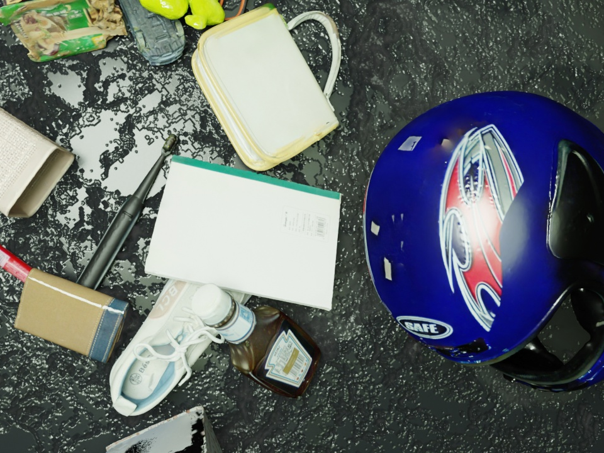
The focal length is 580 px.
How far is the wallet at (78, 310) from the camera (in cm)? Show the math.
Endpoints: (20, 297), (120, 334)
True size ≈ 12.0 cm
Apparent size = √((120 − 20)² + (334 − 297)²) = 107 px
Distance = focal length × true size / apparent size = 580 × 12.0 / 107 = 65.0 cm
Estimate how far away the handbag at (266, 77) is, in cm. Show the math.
Endpoints: (266, 4), (266, 170)
True size ≈ 19.2 cm
Apparent size = 170 − 4 = 166 px
Distance = focal length × true size / apparent size = 580 × 19.2 / 166 = 67.1 cm
